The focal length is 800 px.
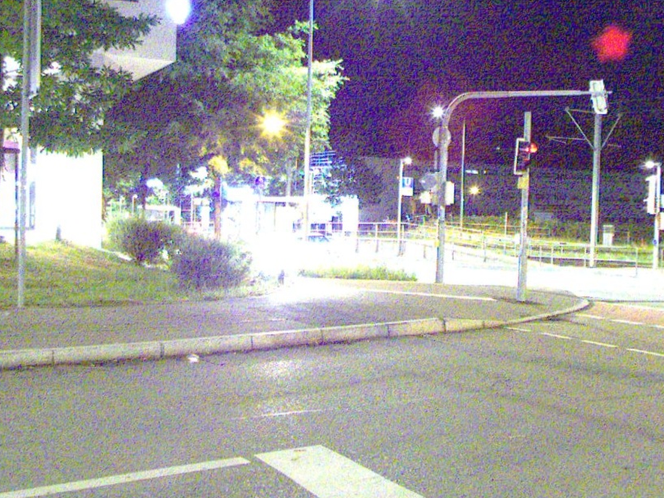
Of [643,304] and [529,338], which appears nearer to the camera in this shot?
[529,338]

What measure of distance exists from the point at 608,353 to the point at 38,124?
9325mm

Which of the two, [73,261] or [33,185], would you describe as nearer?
[73,261]

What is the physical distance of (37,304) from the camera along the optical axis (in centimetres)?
904

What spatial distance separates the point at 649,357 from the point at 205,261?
250 inches

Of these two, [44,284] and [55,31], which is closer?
[44,284]

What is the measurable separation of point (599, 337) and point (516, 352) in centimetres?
193

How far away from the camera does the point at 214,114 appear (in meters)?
30.3

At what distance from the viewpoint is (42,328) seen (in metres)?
7.95

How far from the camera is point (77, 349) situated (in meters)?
7.38

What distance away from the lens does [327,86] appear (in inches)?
1346

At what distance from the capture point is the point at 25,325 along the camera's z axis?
26.1 feet

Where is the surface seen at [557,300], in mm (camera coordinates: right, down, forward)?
(3957, 860, 14548)

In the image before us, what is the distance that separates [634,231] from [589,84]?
139ft

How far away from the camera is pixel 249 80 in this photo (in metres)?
29.1

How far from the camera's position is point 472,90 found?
23.0 meters

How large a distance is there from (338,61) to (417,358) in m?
26.1

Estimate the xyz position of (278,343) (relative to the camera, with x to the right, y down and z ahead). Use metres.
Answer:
(-0.60, 0.98, 8.65)

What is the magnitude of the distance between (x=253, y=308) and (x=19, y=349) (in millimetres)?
3551

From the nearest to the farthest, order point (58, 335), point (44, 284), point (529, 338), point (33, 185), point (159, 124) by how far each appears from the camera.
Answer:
point (58, 335) → point (529, 338) → point (44, 284) → point (33, 185) → point (159, 124)

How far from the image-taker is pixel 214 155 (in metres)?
29.5

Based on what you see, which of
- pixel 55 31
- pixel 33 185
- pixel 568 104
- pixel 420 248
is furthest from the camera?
pixel 420 248

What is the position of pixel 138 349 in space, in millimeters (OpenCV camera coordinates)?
(-1912, 946, 7716)
